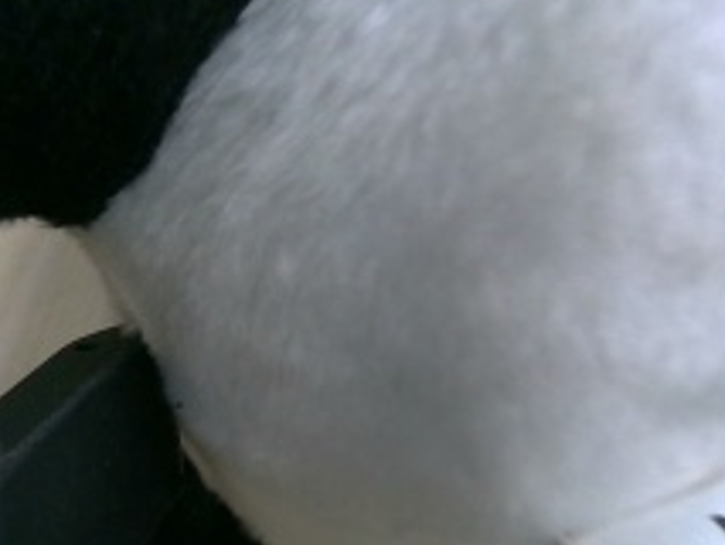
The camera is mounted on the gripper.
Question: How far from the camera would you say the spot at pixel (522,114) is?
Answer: 7.2 cm

